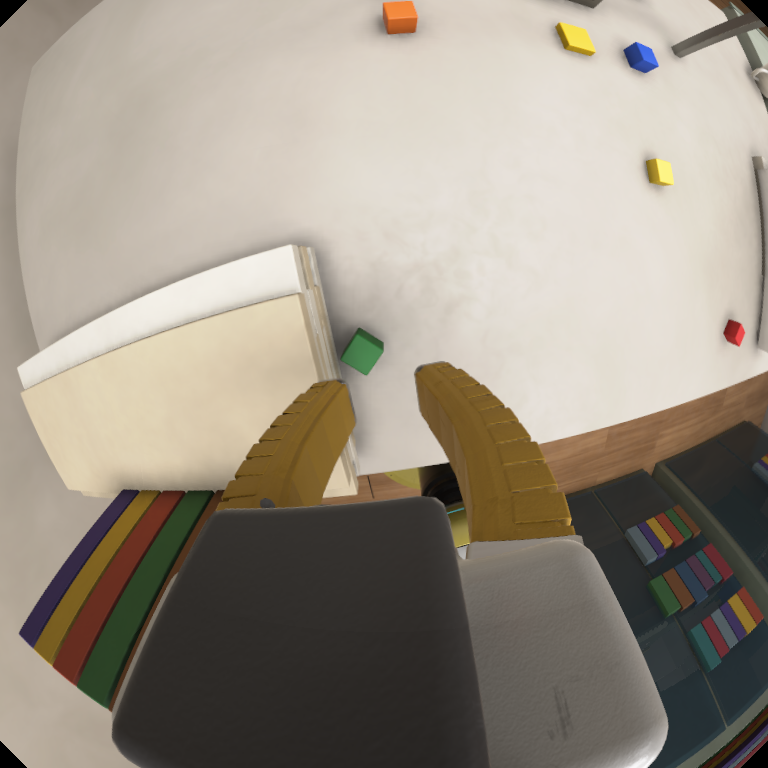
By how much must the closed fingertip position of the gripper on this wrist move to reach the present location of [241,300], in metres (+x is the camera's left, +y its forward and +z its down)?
(0.120, 0.071, -0.077)

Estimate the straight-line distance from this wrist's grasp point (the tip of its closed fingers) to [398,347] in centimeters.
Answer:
19.4

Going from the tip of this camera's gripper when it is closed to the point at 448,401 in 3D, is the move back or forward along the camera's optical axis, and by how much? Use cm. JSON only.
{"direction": "back", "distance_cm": 4.5}

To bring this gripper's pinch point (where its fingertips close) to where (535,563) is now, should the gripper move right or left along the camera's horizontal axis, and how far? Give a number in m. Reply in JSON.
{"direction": "right", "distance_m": 0.024}

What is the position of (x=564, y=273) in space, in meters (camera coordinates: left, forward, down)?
(-0.216, 0.319, -0.132)

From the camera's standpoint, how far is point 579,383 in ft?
1.227

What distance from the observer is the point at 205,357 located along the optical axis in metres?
0.247

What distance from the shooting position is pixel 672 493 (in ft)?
3.988

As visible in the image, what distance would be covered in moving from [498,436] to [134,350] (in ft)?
1.060

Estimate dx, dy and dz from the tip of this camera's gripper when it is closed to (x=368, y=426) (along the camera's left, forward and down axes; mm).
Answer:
(20, 227, 46)

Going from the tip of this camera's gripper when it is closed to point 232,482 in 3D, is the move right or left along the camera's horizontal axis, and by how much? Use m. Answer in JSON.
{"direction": "left", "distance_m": 0.050}

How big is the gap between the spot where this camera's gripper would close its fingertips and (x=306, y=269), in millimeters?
160

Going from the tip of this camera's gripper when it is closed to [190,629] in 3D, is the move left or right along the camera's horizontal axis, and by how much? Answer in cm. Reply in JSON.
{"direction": "left", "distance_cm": 1.8}

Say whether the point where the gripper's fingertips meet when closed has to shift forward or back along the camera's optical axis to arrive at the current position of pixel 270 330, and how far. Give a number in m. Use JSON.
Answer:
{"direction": "forward", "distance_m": 0.070}

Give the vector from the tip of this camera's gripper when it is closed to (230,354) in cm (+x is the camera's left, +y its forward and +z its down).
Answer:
(13.1, 7.7, -3.2)

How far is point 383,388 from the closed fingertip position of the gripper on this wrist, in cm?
20.6

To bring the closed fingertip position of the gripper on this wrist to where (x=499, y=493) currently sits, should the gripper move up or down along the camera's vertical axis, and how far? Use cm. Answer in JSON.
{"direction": "down", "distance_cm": 2.0}

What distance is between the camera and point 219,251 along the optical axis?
0.309m

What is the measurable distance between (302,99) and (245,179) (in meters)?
0.114

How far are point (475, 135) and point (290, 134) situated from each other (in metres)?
0.202
